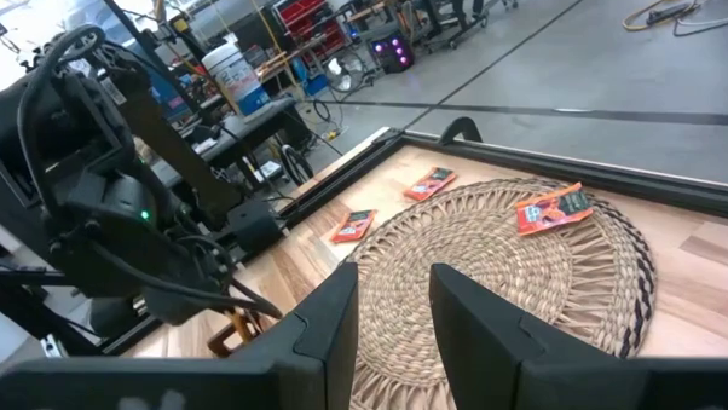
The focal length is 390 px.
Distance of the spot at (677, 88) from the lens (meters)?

Approx. 2.199 meters

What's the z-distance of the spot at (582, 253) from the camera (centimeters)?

Approx. 38.4 centimeters

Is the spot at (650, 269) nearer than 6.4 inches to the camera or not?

No

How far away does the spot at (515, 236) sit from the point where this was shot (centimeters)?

Approx. 45.1 centimeters

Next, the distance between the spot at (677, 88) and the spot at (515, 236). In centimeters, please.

Approx. 244.6 centimeters

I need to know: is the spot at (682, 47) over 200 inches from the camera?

No

